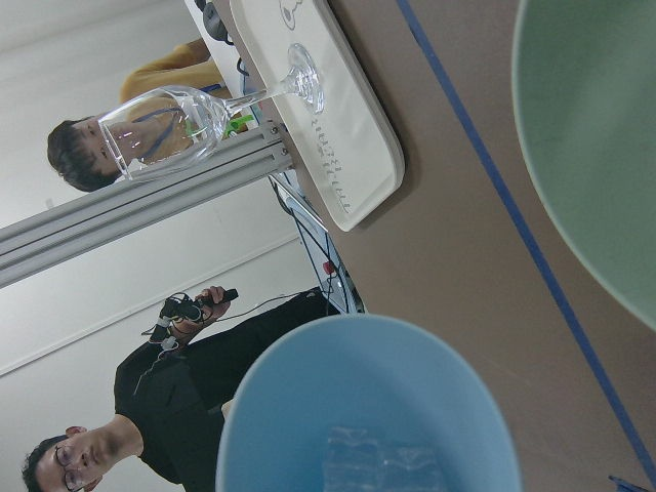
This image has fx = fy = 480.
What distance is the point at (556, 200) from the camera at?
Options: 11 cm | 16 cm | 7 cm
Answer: 16 cm
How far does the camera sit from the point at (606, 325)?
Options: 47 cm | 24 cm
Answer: 24 cm
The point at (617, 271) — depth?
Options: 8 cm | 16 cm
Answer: 16 cm
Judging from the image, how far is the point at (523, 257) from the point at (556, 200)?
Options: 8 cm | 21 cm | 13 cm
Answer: 13 cm
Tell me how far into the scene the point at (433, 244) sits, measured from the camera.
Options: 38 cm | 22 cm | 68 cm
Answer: 38 cm
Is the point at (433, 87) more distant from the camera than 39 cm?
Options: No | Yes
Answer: No
